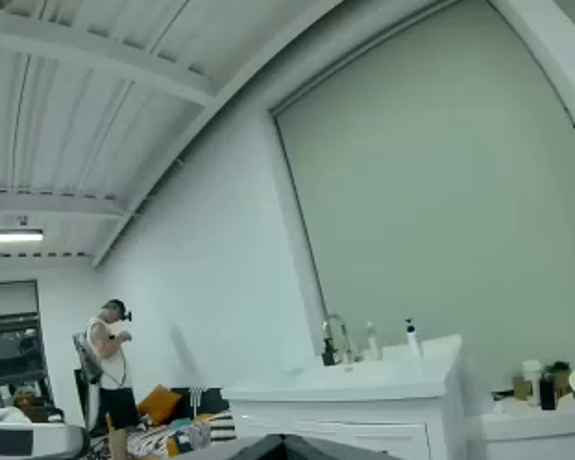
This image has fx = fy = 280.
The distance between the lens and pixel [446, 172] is 52 inches.
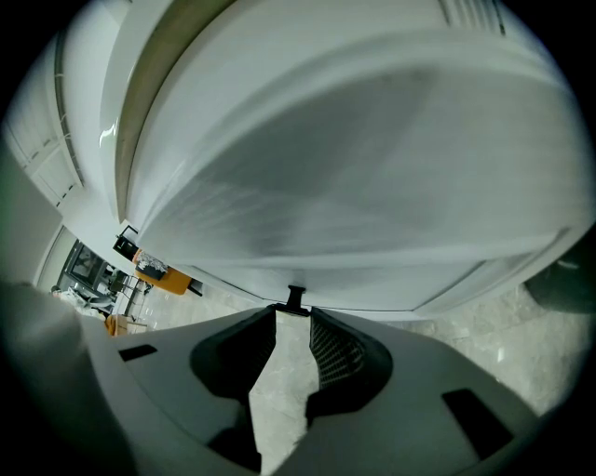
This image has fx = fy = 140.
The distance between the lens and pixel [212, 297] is 37 inches.
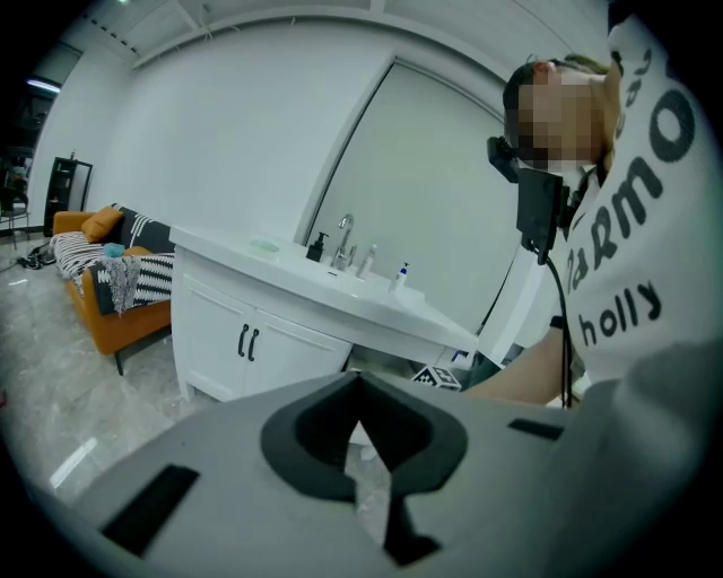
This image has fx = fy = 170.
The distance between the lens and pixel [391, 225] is 41 inches.
